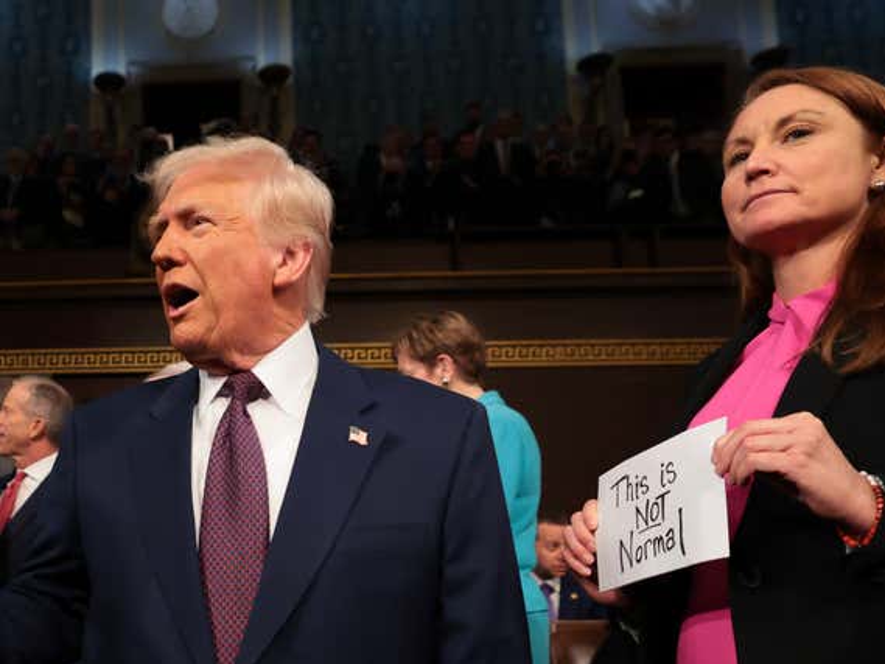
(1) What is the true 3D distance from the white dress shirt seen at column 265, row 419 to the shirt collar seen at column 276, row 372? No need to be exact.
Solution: Around 6 centimetres.
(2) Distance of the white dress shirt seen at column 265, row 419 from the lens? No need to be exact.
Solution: Close to 194 centimetres.
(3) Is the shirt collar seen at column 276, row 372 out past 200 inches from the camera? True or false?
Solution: False.
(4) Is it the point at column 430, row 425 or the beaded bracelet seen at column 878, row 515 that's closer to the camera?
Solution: The nearer one is the beaded bracelet seen at column 878, row 515.
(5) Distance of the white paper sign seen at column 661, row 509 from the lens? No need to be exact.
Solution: 170 centimetres or so.
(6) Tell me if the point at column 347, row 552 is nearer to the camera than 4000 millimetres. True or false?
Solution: True.
